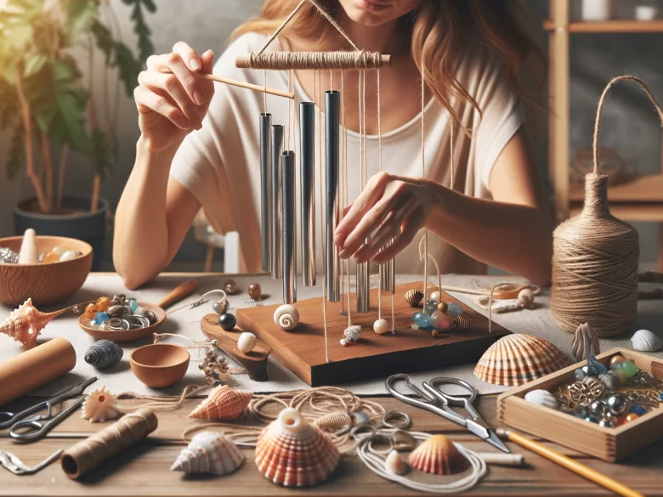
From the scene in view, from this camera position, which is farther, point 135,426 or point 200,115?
point 200,115

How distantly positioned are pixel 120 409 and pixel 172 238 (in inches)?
29.1

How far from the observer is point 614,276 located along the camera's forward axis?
151 centimetres

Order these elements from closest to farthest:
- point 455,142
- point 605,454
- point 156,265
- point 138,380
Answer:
point 605,454 → point 138,380 → point 156,265 → point 455,142

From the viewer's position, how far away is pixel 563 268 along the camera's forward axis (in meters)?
1.54

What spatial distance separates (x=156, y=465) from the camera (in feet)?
3.59

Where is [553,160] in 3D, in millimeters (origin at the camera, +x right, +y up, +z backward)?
(858, 341, -3393)

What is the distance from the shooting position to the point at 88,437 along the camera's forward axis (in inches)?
43.8

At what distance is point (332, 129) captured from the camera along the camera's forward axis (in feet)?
4.55

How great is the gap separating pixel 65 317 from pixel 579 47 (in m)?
3.00

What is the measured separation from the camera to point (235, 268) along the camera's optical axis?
3.44 meters

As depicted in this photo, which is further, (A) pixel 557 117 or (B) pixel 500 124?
(A) pixel 557 117

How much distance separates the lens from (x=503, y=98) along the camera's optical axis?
2.05 meters

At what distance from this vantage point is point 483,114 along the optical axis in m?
2.07

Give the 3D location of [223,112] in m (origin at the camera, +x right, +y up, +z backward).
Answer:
(-0.26, 0.33, -2.15)

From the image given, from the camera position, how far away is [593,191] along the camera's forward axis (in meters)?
1.50

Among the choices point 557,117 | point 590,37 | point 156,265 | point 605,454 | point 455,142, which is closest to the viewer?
point 605,454

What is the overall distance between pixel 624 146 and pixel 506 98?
2190 mm

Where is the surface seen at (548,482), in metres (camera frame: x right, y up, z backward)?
(0.26, -0.28, -1.05)

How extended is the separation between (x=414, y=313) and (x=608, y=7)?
2.20m

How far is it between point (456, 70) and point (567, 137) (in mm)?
1249

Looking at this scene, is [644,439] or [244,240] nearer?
[644,439]

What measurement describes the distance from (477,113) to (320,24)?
426 millimetres
